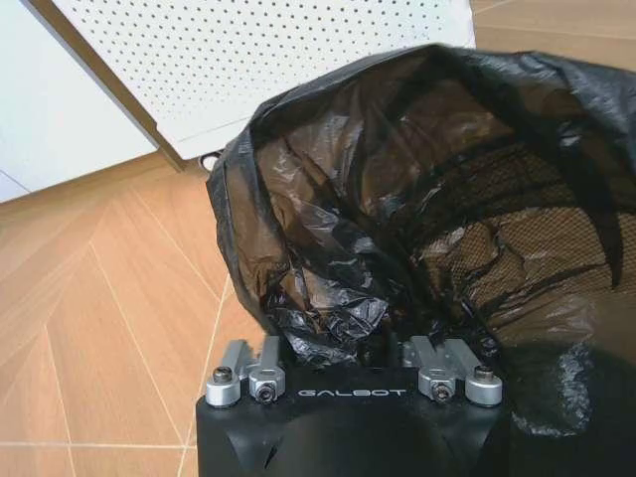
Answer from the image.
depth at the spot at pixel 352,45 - 0.57 m
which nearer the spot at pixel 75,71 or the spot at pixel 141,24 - the spot at pixel 141,24
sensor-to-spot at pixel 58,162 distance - 0.85 m
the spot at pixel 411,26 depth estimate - 0.54 m
